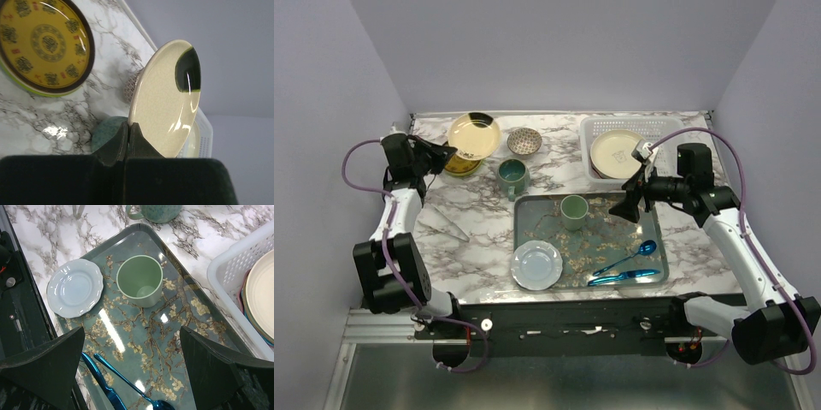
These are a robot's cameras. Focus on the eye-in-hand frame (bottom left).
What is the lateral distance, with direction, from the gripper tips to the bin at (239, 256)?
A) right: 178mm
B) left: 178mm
A
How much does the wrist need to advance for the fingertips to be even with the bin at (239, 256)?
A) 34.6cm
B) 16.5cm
B
